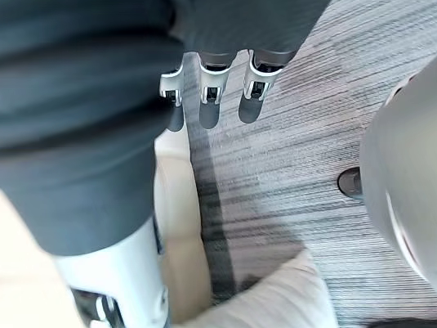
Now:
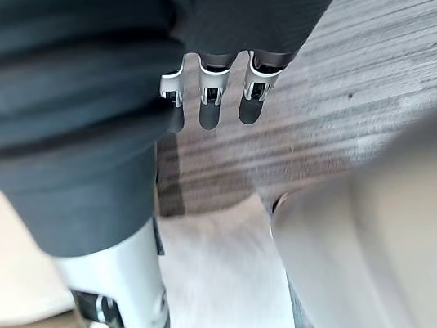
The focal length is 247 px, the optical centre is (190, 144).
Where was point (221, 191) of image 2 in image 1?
[271, 240]
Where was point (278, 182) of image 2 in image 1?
[331, 237]
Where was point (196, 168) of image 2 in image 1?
[243, 213]
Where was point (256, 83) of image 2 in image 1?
on the gripper
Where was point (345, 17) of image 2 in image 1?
[410, 52]
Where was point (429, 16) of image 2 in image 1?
out of view
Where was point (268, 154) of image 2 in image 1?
[320, 206]
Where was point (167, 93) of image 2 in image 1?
on the gripper
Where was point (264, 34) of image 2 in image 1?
on the gripper
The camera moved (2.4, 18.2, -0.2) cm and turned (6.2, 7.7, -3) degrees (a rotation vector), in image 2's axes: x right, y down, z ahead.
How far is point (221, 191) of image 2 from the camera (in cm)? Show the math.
Match in image 1: (271, 240)
Lens distortion: small
Without the rotation = (271, 240) rotated by (-6.2, -7.7, 3) degrees = (233, 272)
Shift in y = 272 - 191 = 81 px
Pixels from centre = 272 - 144 = 128 px
Depth = (focal length * move down - pixels from centre * move ahead) / shift = (247 * 18.2 - 128 * (-0.2)) / 81 = (4495.4 - (-25.6)) / 81 = 4521 / 81 = 55.8 cm
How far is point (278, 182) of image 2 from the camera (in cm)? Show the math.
Match in image 1: (331, 237)
Lens distortion: small
Without the rotation = (331, 237) rotated by (-6.2, -7.7, 3) degrees = (290, 268)
Shift in y = 268 - 182 = 86 px
Pixels from centre = 268 - 144 = 124 px
Depth = (focal length * move down - pixels from centre * move ahead) / shift = (247 * 18.2 - 124 * (-0.2)) / 86 = (4495.4 - (-24.8)) / 86 = 4520.2 / 86 = 52.6 cm
